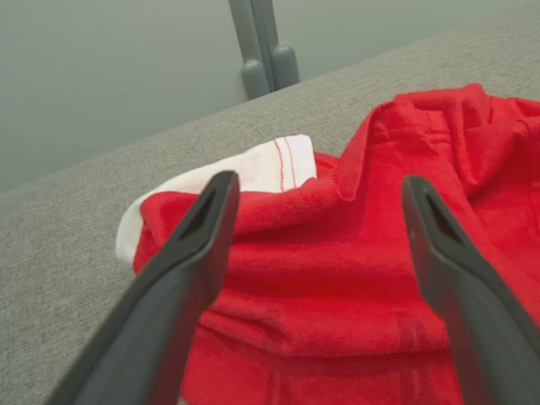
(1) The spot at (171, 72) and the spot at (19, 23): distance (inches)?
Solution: Going straight from the spot at (171, 72) to the spot at (19, 23) covers 6.8 inches.
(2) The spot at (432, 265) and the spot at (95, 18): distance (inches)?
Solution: Going straight from the spot at (432, 265) to the spot at (95, 18) covers 19.2 inches.
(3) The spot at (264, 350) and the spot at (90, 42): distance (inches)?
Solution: Going straight from the spot at (264, 350) to the spot at (90, 42) covers 17.1 inches.
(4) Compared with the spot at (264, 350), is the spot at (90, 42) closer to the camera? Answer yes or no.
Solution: no
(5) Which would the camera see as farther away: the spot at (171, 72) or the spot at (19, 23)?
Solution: Of the spot at (171, 72) and the spot at (19, 23), the one farther from the camera is the spot at (171, 72).
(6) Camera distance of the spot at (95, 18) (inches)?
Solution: Measured from the camera, the spot at (95, 18) is 17.8 inches away.
